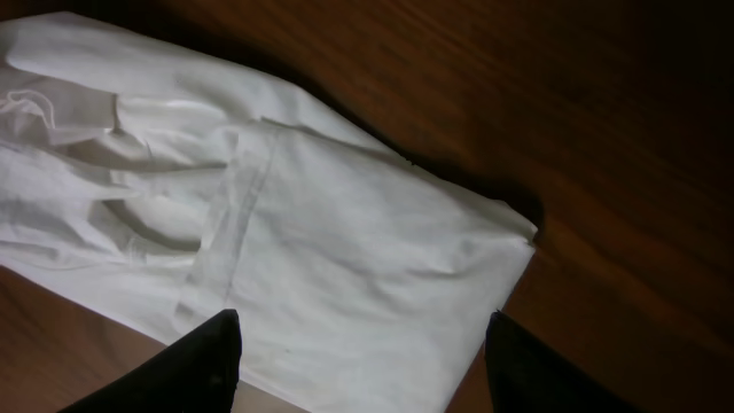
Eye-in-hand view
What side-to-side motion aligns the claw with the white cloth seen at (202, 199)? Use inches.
left by 4.5
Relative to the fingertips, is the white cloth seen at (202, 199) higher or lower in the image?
higher
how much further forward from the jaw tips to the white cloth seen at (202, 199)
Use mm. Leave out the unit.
164
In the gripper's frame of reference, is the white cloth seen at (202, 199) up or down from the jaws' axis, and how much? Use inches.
down by 1.3
